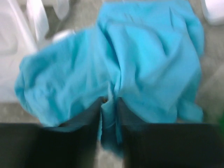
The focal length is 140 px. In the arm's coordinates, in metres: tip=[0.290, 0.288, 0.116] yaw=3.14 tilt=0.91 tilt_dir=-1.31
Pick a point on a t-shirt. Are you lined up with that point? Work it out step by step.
T-shirt: pixel (139, 52)
Spot straight below the gripper: (130, 92)
Offset right in the image ≈ 0.028 m
Offset up in the image ≈ 0.054 m
Image right, in the arm's axes = (cos(yaw), sin(yaw)) = (cos(3.14), sin(3.14)) = (-1.000, 0.002)
Image up, in the arm's axes = (-sin(yaw), cos(yaw)) = (-0.002, -1.000)
Move = offset right × image right + offset up × image up = 0.028 × (-1.000, 0.002) + 0.054 × (-0.002, -1.000) = (-0.028, -0.054) m
Target = tip + move = (0.290, 0.288) + (-0.028, -0.054) = (0.262, 0.234) m
Distance to move = √((-0.028)² + (-0.054)²) = 0.061 m
Lined up (within 0.02 m)? 0.061 ≥ 0.02, so no
